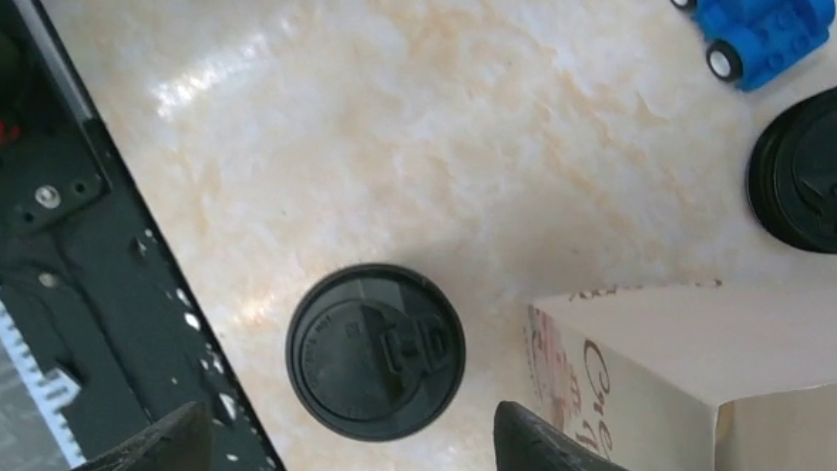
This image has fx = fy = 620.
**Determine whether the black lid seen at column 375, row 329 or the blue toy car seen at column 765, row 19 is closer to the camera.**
The black lid, by the look of it.

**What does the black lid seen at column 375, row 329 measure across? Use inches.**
About 3.4 in across.

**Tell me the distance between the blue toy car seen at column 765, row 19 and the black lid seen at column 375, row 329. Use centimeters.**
The distance is about 28.1 cm.

